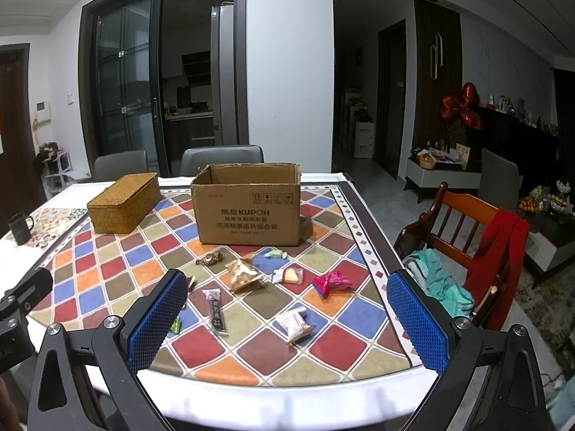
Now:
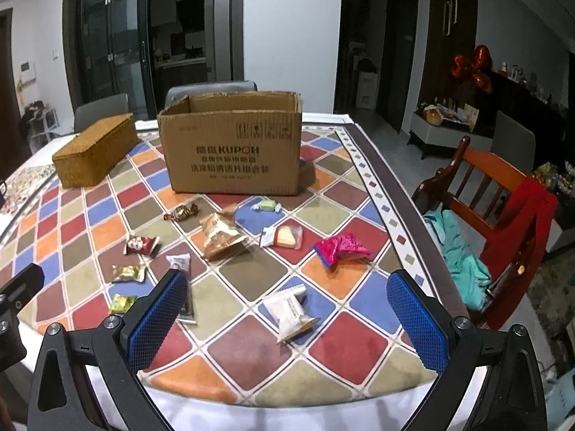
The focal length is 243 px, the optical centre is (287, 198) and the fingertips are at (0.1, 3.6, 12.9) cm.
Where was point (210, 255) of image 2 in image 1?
[236, 289]
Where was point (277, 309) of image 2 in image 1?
[286, 321]
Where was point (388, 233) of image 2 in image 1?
[369, 270]
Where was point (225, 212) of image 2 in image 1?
[245, 258]
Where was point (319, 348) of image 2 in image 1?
[316, 348]
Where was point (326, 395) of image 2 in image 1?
[321, 378]
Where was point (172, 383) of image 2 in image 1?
[210, 375]
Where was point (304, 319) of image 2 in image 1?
[305, 326]
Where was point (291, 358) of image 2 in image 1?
[296, 355]
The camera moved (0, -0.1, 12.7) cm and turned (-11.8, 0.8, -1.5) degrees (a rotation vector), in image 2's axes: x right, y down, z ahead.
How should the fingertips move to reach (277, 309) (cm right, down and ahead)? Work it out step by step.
Match in image 1: (286, 321)
Lens distortion: too large to triangulate
Depth ≈ 22.8 cm
Right of the camera ≈ -1.0 cm
Down from the camera ≈ 11.2 cm
Offset = (right, down, depth) - fingertips = (-1.0, 11.2, 22.8) - (0.1, 3.6, 12.9) = (-1.1, 7.6, 9.9) cm
Between the fingers? no
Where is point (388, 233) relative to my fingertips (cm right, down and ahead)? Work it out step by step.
Match in image 1: (369, 270)
Lens distortion: small
Corrected for the turn = (369, 270) rotated by (11.8, -0.8, 1.5) degrees = (361, 220)
Shift in x = 361 - 388 = -27 px
Pixels from centre = 361 - 287 = 74 px
Depth = (focal length · move right - pixels from centre · move ahead) / shift = (243 · 0 - 74 · 12.7) / (-27) = (0 - 939.8) / (-27) = -939.8 / (-27) = 34.8 cm
Right of the camera ≈ 15.5 cm
Down from the camera ≈ 5.4 cm
Offset = (right, down, depth) - fingertips = (15.5, 5.4, 34.8) - (0.1, 3.6, 12.9) = (15.4, 1.8, 21.9) cm
Between the fingers? no
